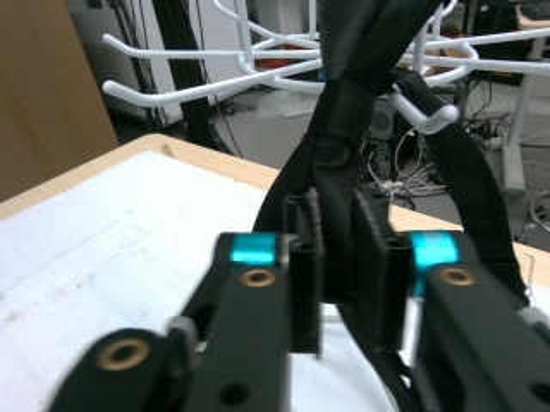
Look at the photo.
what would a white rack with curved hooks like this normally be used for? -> hanging things up
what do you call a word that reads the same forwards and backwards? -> a palindrome
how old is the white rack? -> can't tell from the photo
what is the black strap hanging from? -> it's hanging from a hook on the white rack.
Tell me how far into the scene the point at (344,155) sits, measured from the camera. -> ~0.11 metres
